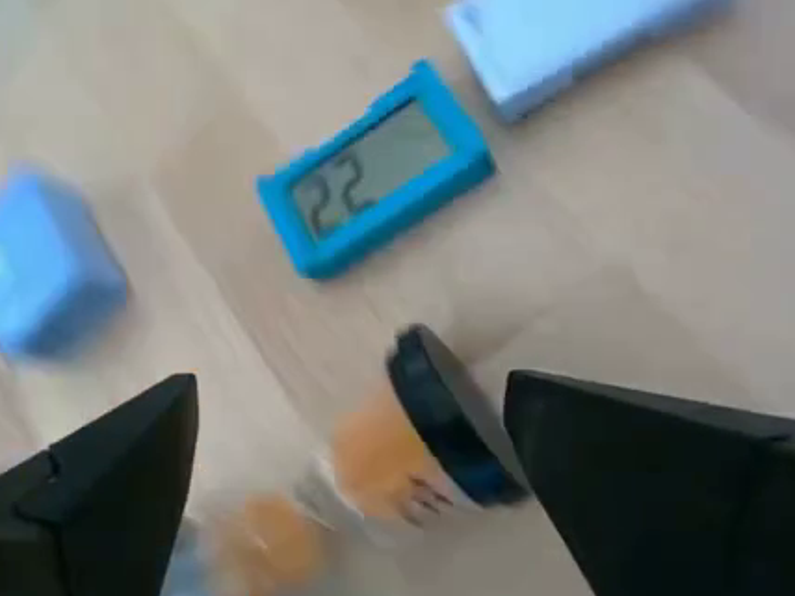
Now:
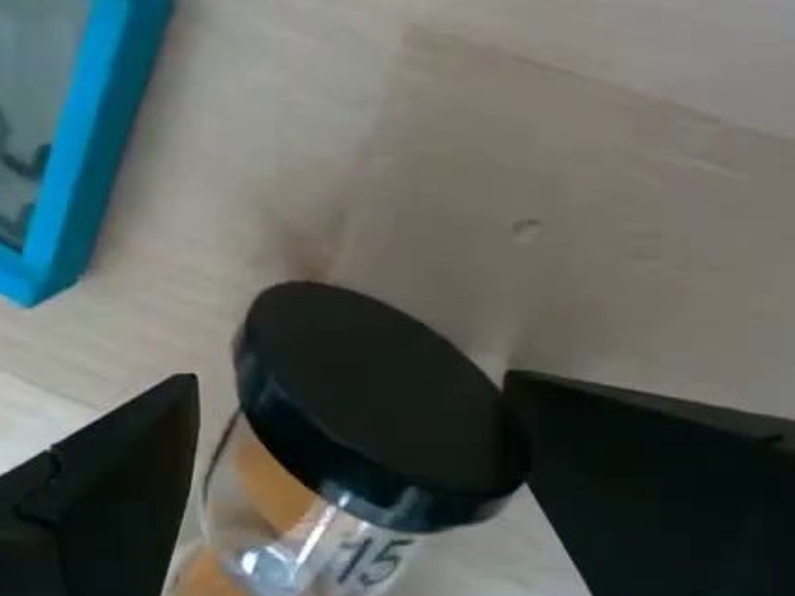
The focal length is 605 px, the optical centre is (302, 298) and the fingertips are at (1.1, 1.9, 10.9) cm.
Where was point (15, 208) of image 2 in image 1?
[329, 221]
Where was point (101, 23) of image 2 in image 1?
[447, 165]
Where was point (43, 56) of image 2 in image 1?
[405, 161]
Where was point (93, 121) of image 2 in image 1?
[407, 204]
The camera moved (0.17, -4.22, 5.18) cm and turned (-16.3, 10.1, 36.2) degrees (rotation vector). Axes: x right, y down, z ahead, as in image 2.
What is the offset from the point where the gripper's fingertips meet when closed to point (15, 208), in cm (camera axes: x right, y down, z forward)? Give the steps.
Match in image 1: (329, 221)
Lens distortion: small
With the camera's turn undone = (329, 221) rotated by (16.3, -10.1, -36.2) degrees = (114, 77)
Disparity in y = 77 - 208 = -131 px
Pixels from centre = 77 - 298 = -221 px
Depth = (focal length * move down - pixels from centre * move ahead) / disparity = (605 * (-4.22) - (-221) * 5.18) / (-131) = (-2553.1 - (-1144.78)) / (-131) = -1408.32 / (-131) = 10.8 cm
Right of the camera = (x - centre x) * depth / focal length = (15 - 302) * 10.8 / 605 = -5.1 cm
Down from the camera = (y - centre y) * depth / focal length = (208 - 298) * 10.8 / 605 = -1.6 cm
From the fingertips = (right, down, depth) - fingertips = (-5.1, -1.6, 10.8) - (1.1, 1.9, 10.9) = (-6.2, -3.5, -0.1) cm
Between the fingers? no
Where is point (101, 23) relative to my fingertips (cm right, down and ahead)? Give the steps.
Match in image 1: (447, 165)
Lens distortion: small
With the camera's turn undone = (447, 165) rotated by (16.3, -10.1, -36.2) degrees = (181, -54)
Disparity in x = 181 - 101 = 80 px
Pixels from centre = 181 - 302 = -121 px
Depth = (focal length * move right - pixels from centre * move ahead) / disparity = (605 * 0.17 - (-121) * 5.18) / 80 = (102.85 - (-626.78)) / 80 = 729.63 / 80 = 9.1 cm
Right of the camera = (x - centre x) * depth / focal length = (101 - 302) * 9.1 / 605 = -3.0 cm
Down from the camera = (y - centre y) * depth / focal length = (23 - 298) * 9.1 / 605 = -4.1 cm
From the fingertips = (right, down, depth) - fingertips = (-3.0, -4.1, 9.1) - (1.1, 1.9, 10.9) = (-4.1, -6.0, -1.8) cm
Between the fingers? no
